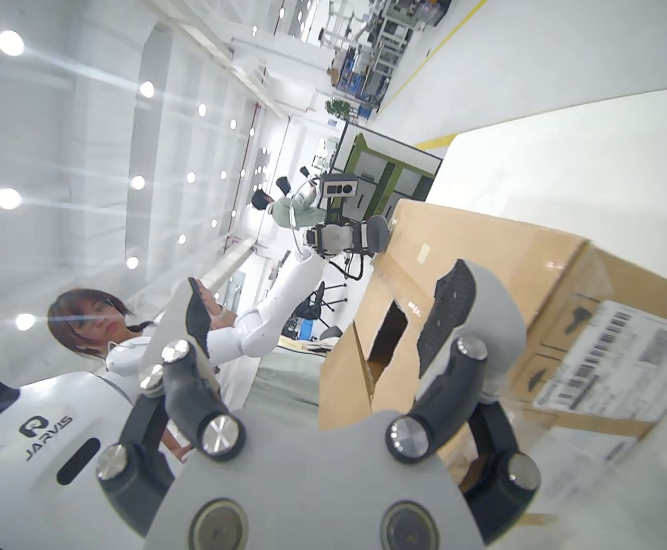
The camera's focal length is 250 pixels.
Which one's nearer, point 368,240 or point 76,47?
Point 368,240
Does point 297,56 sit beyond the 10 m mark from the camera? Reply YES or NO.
NO
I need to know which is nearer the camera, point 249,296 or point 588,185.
Point 588,185
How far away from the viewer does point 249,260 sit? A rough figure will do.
6.2 m
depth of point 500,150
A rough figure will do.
0.5 m
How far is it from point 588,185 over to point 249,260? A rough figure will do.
6.4 m
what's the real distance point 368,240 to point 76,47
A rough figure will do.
4.9 m
